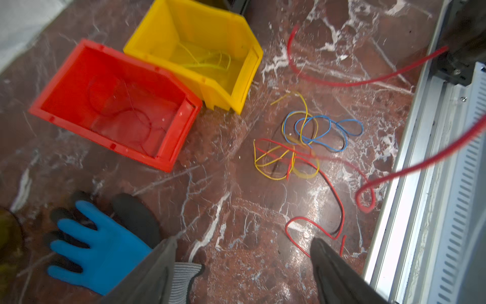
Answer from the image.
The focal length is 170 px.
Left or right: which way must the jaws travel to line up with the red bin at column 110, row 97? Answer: left
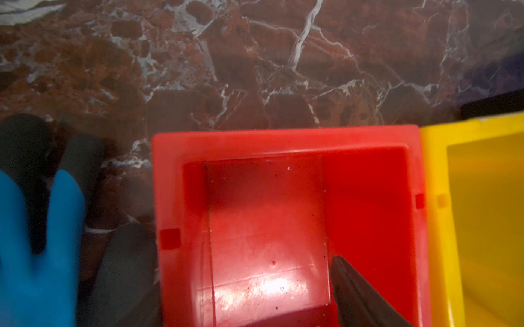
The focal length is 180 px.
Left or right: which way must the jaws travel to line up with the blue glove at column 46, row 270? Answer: left
